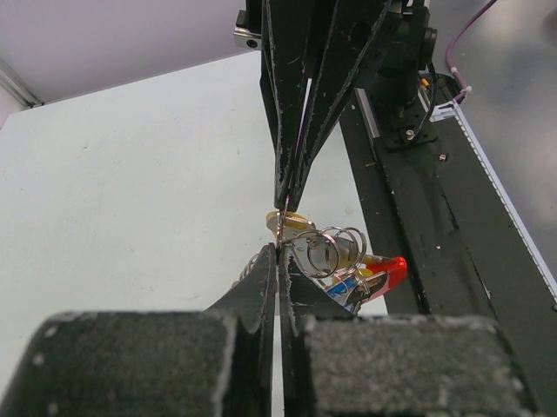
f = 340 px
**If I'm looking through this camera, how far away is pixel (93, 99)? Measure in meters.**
Pixel (93, 99) appears at a camera distance of 0.725 meters.

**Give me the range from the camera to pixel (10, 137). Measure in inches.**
The distance from the camera to pixel (10, 137) is 28.0 inches.

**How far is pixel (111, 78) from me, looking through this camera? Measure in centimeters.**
The camera is separated from pixel (111, 78) by 79.6 centimeters.

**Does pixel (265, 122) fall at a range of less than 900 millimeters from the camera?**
Yes

